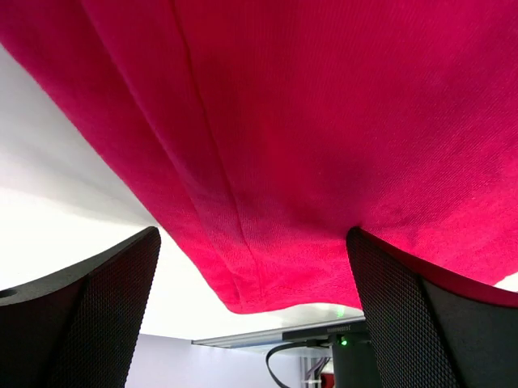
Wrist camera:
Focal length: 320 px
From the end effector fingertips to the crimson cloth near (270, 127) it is 0.070 meters.
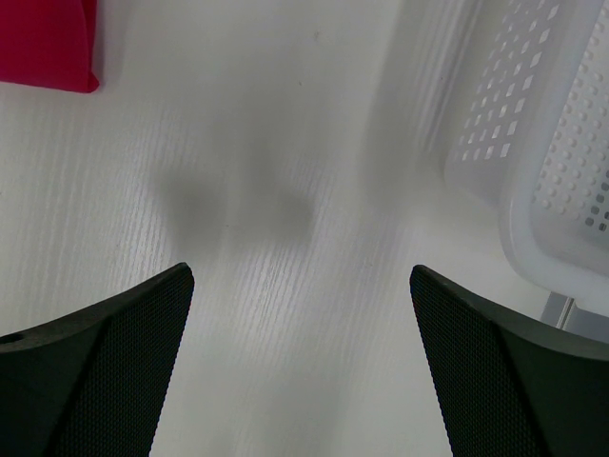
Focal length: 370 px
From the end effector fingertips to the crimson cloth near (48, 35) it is 0.164 meters.
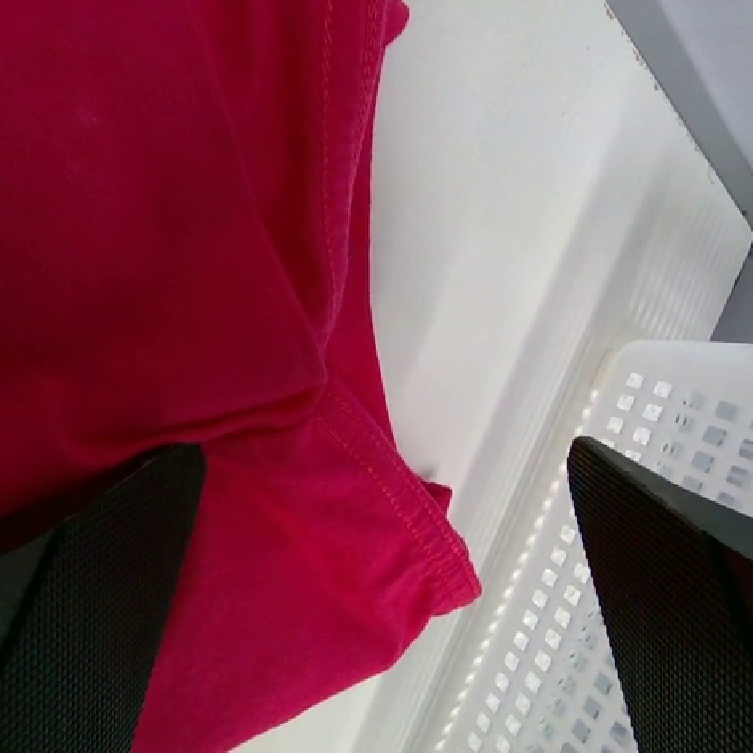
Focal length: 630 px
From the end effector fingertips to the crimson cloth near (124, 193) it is 0.077 meters.
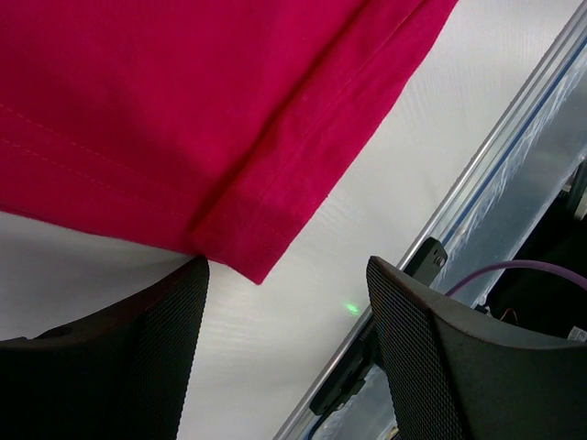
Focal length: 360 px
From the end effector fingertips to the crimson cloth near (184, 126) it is 0.068 meters.
